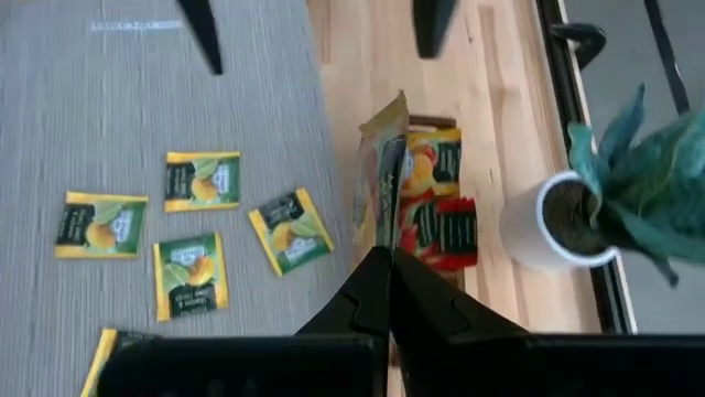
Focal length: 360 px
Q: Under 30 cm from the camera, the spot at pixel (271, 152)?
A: No
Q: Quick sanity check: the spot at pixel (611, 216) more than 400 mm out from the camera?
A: No
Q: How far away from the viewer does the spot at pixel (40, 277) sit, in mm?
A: About 333 mm
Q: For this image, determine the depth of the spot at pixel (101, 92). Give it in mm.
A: About 394 mm
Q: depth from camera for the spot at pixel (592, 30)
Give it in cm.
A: About 47.1 cm
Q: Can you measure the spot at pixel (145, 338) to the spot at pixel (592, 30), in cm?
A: About 63.9 cm
